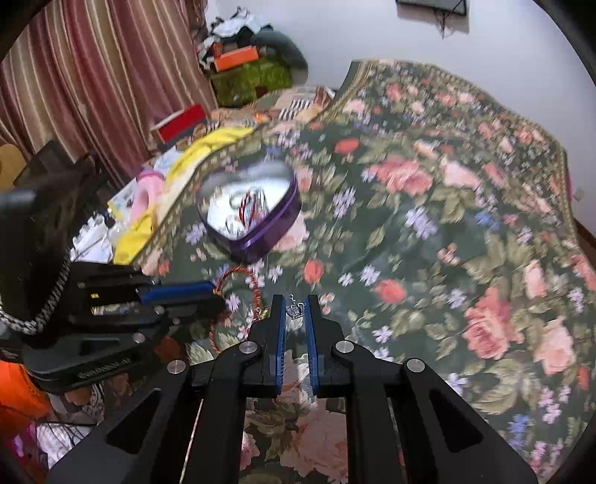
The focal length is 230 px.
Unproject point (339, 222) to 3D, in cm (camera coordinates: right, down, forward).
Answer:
(4.3, -2.1, 19.8)

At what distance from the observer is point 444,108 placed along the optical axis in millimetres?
415

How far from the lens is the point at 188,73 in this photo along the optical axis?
48.05 inches

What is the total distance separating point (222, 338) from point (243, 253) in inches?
2.75

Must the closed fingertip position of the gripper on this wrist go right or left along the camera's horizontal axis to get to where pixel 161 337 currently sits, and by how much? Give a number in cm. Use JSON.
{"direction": "left", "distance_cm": 7.5}

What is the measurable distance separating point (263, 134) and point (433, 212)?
26.7 cm

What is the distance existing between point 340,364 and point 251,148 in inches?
11.60

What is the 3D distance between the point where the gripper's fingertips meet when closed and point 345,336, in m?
0.04

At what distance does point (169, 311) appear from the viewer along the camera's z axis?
0.13m

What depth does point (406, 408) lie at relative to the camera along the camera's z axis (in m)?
0.05

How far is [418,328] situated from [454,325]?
0.03m

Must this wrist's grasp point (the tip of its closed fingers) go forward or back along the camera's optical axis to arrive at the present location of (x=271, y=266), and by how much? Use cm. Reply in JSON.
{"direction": "forward", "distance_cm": 6.0}

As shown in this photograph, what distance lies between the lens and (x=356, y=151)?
0.750ft

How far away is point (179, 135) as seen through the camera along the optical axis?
940 millimetres

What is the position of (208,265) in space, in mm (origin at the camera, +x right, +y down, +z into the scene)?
(-73, 17, 196)

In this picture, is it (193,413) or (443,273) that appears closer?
(193,413)

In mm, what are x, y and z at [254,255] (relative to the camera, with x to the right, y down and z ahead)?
(-30, 8, 191)

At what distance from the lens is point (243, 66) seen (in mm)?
1105

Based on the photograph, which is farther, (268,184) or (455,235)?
(268,184)

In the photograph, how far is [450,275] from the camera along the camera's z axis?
0.476 ft

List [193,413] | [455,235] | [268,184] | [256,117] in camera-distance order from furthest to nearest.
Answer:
[256,117] > [268,184] > [455,235] > [193,413]

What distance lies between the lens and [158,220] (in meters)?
0.32

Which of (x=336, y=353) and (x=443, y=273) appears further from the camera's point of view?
(x=443, y=273)

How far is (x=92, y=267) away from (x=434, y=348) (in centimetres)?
26.2

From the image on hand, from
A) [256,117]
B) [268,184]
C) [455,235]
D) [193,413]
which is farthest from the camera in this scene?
[256,117]

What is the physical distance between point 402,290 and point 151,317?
17.3 centimetres

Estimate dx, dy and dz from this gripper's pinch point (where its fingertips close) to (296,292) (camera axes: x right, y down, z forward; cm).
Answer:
(0.3, -0.2, 4.1)
